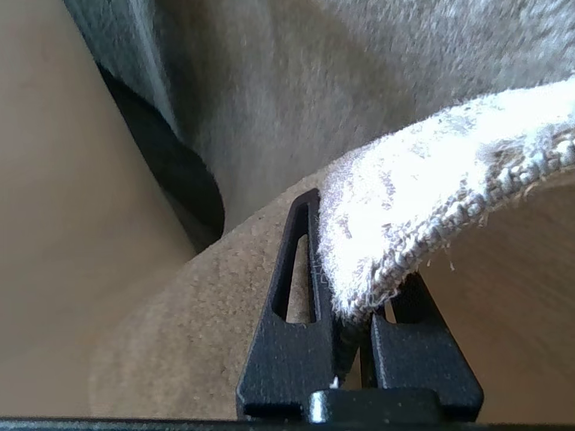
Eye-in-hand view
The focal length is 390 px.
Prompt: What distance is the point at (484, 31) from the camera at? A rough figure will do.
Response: approx. 18 cm

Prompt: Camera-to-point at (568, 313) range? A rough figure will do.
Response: approx. 25 cm

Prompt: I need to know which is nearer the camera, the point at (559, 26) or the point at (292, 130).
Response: the point at (559, 26)

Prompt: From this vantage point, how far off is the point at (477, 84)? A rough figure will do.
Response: approx. 20 cm

